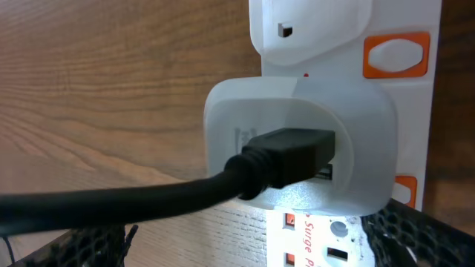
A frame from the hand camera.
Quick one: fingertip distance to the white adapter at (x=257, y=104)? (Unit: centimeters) 4.7 cm
